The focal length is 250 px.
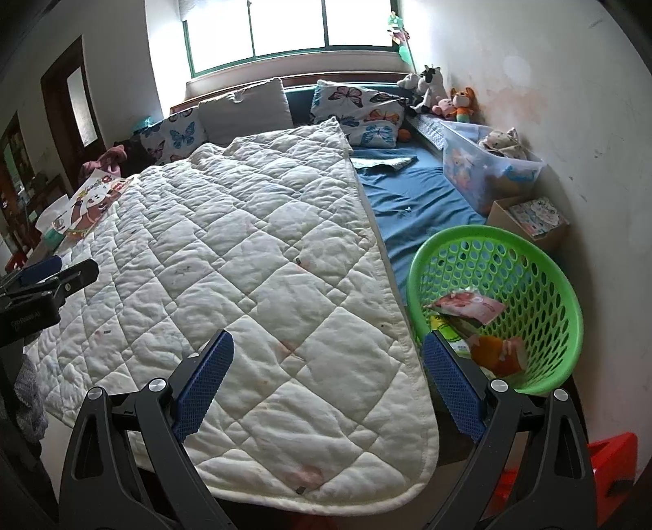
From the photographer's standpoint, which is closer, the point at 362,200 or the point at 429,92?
the point at 362,200

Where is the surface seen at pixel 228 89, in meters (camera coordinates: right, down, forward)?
(-0.815, -1.429, 1.588)

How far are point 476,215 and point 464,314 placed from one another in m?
0.646

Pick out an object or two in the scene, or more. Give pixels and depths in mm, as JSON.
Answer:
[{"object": "green perforated plastic basket", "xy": [542, 261], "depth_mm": 285}]

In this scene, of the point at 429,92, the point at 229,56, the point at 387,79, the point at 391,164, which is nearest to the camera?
the point at 391,164

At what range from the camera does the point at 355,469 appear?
0.413 ft

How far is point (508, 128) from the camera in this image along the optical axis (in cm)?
79.4

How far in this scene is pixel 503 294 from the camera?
1.206 ft

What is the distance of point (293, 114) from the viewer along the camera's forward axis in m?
1.438

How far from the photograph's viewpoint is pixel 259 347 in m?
0.198

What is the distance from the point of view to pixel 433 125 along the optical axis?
3.735 ft

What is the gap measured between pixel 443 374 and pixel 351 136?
1470mm

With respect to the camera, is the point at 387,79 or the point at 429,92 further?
the point at 387,79

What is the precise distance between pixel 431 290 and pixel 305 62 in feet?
7.341

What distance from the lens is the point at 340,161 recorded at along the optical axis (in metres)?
0.445

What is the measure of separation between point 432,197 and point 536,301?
670 mm

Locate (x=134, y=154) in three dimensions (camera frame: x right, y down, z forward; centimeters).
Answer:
(-147.6, -83.0, 135.6)

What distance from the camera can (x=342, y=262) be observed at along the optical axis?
25.9cm
